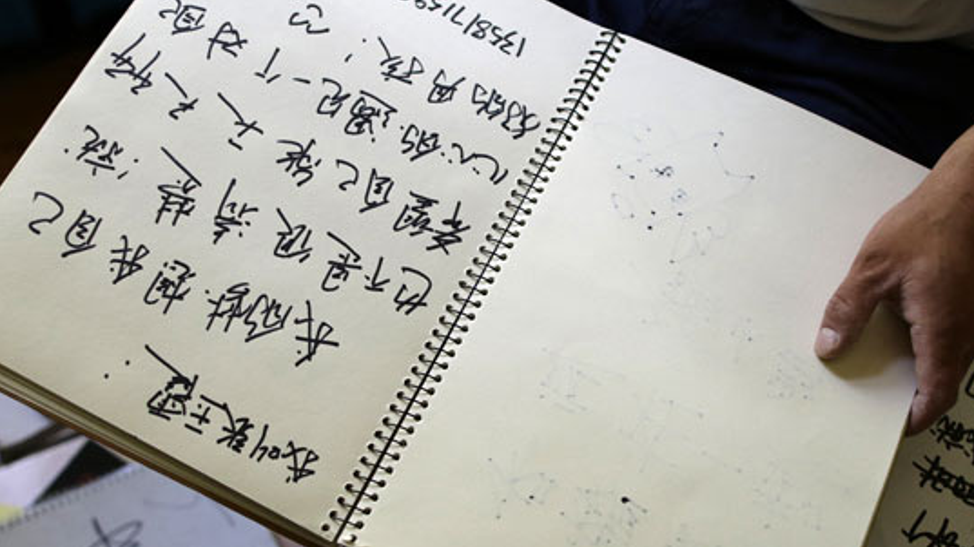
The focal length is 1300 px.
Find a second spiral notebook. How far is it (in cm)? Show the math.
Location: (456, 297)
Edges: (71, 95), (869, 515)
Apparent span = sqrt((869 - 71)^2 + (515 - 95)^2) = 902 px
Actual span: about 39.9 cm
Depth = focal length * actual span / apparent span = 1300 * 39.9 / 902 = 57.5 cm
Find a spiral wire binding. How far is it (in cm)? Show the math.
Location: (468, 299)
Edges: (334, 538), (613, 31)
Apparent span = sqrt((613 - 334)^2 + (538 - 31)^2) = 579 px
Actual span: about 25.8 cm
Depth = focal length * actual span / apparent span = 1300 * 25.8 / 579 = 57.9 cm
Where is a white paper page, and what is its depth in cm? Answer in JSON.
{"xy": [664, 404], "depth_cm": 56.3}
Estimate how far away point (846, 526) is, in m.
0.55
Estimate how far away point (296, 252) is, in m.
0.58
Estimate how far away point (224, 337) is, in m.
0.56
